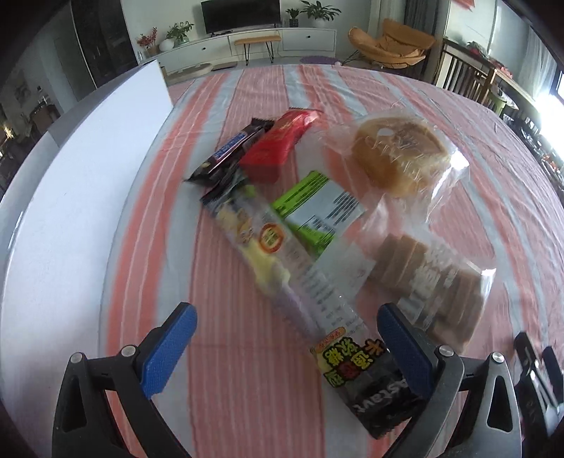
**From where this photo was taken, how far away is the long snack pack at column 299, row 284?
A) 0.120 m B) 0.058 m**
A) 0.120 m

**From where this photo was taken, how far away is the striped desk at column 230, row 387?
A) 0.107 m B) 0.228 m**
A) 0.107 m

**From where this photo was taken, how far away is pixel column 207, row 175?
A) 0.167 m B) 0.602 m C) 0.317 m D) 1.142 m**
A) 0.167 m

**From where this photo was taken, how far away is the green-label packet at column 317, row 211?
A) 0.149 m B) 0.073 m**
A) 0.149 m

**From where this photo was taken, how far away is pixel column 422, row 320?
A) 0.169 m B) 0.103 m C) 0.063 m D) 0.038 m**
B) 0.103 m

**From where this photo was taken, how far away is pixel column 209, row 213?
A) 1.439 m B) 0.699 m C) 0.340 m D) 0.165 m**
D) 0.165 m

